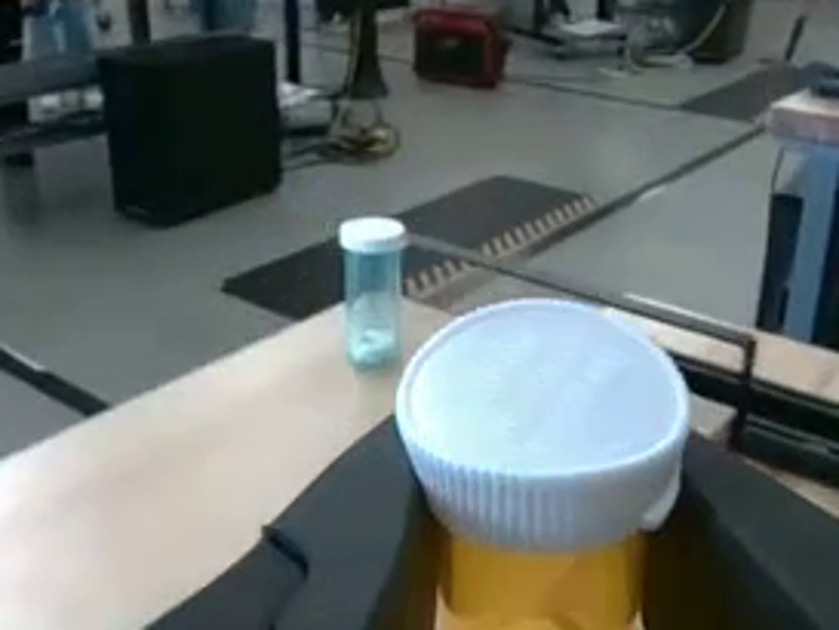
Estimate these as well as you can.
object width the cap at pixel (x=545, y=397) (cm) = 2.5
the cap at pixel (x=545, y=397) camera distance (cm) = 9.0
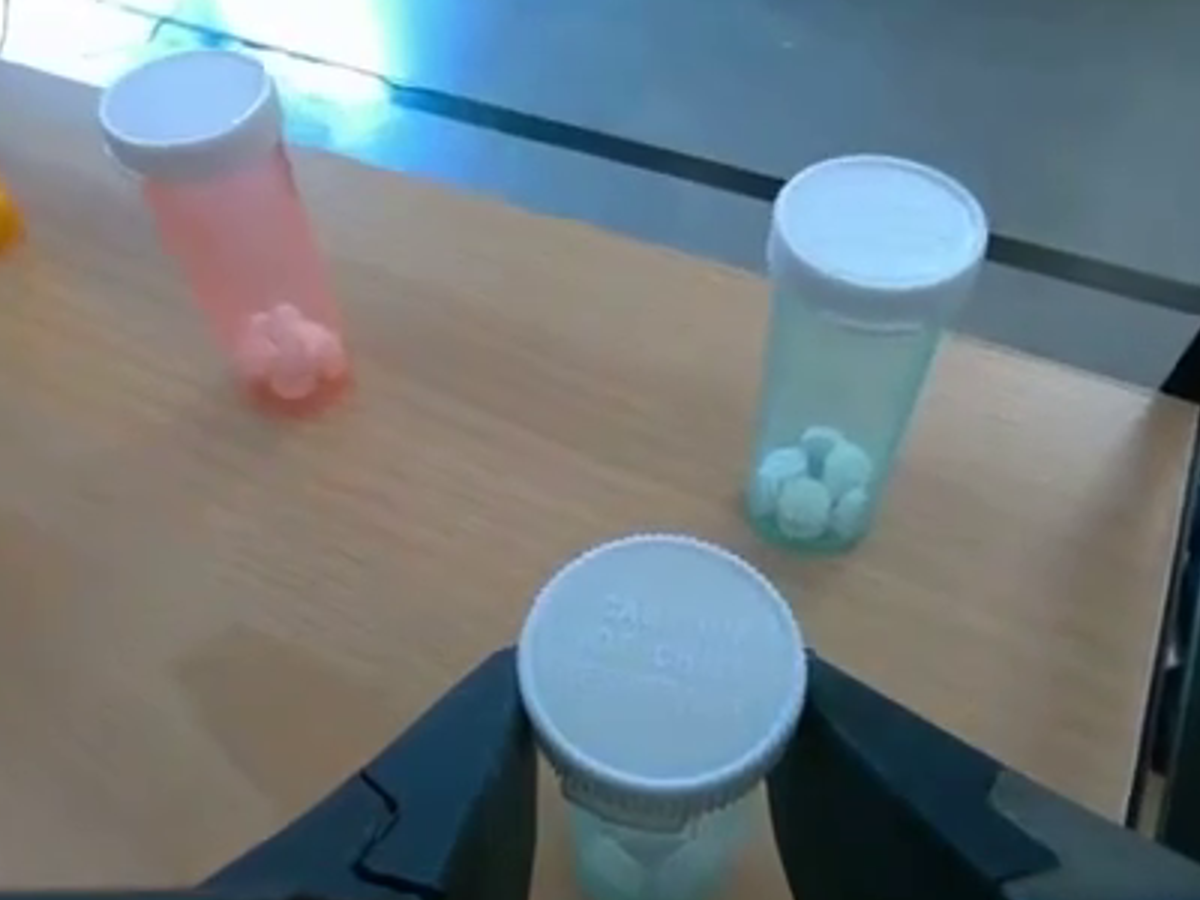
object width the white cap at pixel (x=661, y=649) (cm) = 2.6
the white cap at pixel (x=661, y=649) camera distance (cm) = 9.2
